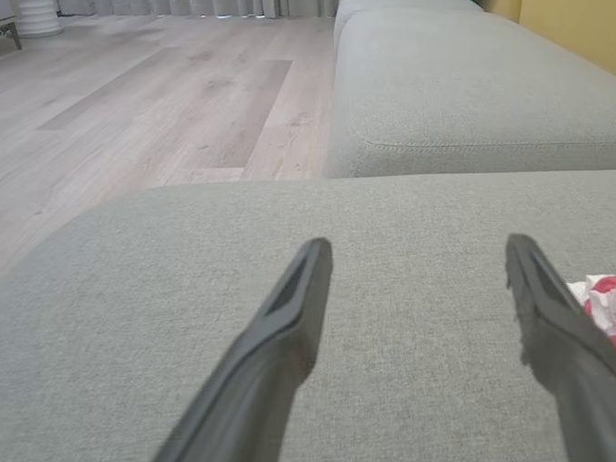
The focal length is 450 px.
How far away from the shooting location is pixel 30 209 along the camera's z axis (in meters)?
1.203

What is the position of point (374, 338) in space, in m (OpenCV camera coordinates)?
(0.037, 0.059, 0.245)

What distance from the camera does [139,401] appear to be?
242mm

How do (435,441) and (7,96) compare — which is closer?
(435,441)

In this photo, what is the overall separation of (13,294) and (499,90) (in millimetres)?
621

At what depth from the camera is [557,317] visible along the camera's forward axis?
0.072 m

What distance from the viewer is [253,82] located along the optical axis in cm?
200.7

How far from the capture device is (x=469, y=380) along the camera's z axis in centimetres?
21.3

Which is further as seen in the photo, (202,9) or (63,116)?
(202,9)

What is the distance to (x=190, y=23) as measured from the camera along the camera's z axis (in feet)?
10.709

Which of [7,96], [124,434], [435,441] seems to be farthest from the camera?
[7,96]

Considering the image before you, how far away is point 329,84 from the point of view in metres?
1.959

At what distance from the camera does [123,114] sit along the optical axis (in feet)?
5.646

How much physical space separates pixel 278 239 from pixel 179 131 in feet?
4.327

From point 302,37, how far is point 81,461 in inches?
112.55

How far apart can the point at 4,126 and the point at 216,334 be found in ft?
5.730

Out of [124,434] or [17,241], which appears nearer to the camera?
[124,434]

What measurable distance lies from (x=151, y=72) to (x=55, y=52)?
75.8 centimetres

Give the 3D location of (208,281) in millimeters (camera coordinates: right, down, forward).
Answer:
(-62, 32, 312)

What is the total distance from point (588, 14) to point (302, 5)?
2.876 metres

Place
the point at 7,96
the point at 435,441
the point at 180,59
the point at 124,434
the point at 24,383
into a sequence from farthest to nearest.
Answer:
1. the point at 180,59
2. the point at 7,96
3. the point at 24,383
4. the point at 124,434
5. the point at 435,441

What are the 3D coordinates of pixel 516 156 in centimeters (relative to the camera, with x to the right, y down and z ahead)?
(27.4, -9.9, 55.0)

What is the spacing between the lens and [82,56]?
2.499 meters
